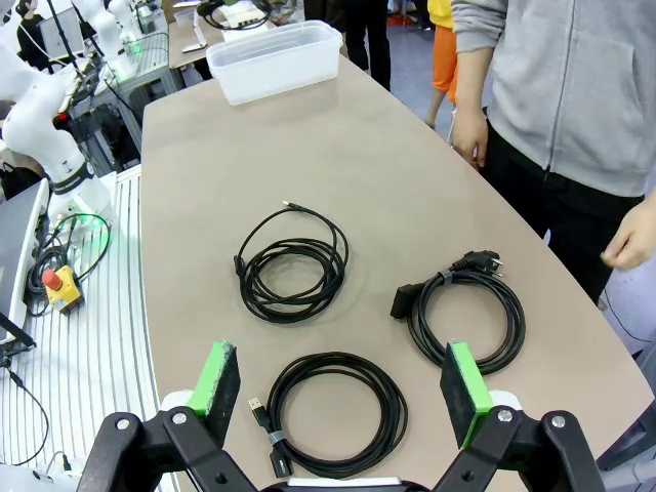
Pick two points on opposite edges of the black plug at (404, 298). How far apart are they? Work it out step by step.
Real size ≈ 4.8 cm
Edges: (395, 318), (412, 284)
Size in the image = √((412 - 395)² + (318 - 284)²) = 38 px
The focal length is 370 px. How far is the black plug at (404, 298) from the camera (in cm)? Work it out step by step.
Distance = focal length × real size / size in the image = 370 × 4.8 / 38 = 46.7 cm
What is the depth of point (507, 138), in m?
0.650
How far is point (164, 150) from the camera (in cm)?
77.2
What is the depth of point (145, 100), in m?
2.106
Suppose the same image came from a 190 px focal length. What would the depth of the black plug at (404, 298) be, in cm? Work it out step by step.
Distance = focal length × real size / size in the image = 190 × 4.8 / 38 = 24.0 cm
